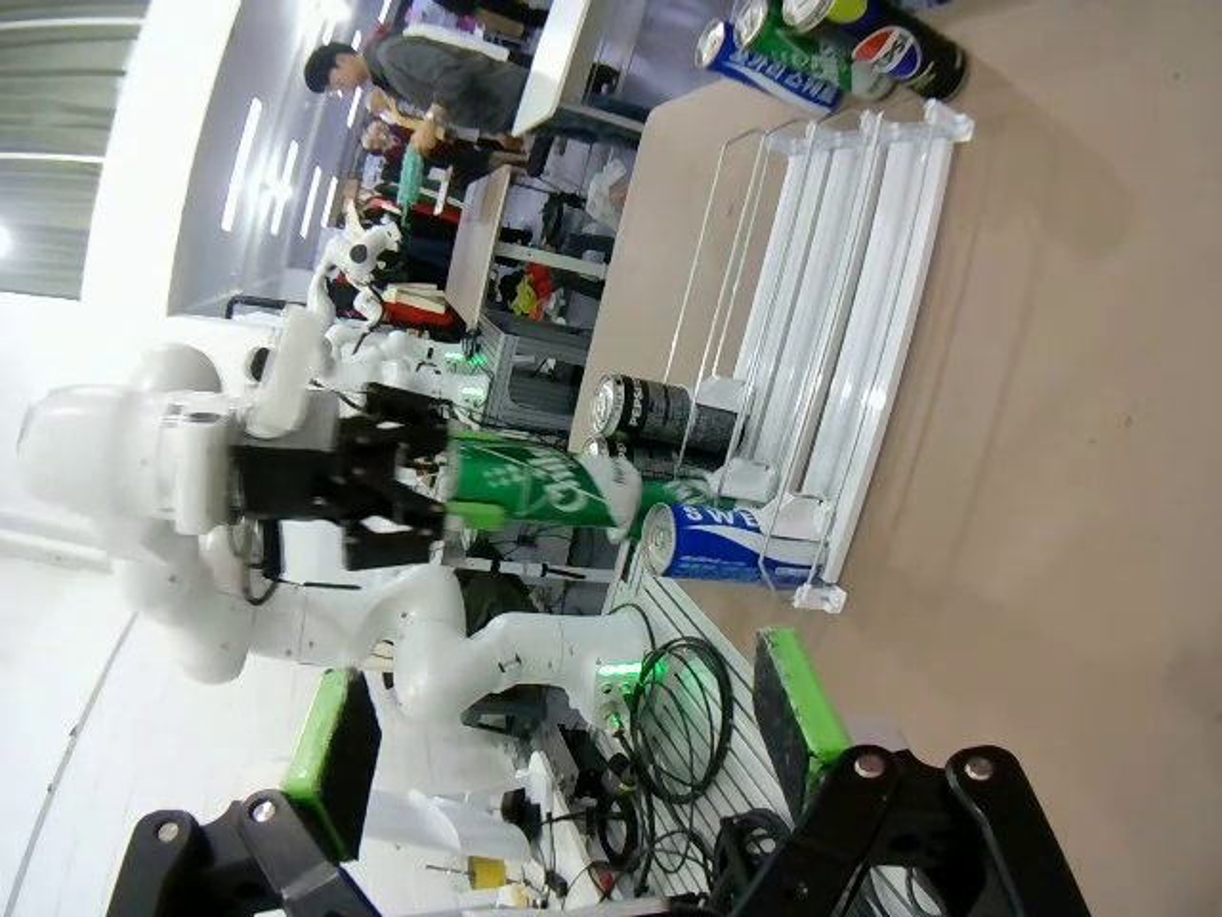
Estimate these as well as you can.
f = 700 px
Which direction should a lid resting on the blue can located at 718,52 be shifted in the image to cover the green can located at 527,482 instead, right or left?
Left.

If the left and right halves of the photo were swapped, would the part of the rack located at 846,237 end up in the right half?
No.

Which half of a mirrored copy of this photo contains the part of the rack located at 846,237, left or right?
Left.

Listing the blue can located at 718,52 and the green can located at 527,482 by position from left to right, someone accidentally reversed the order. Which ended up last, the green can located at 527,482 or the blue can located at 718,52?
The green can.

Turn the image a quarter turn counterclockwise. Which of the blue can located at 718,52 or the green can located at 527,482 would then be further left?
The blue can.

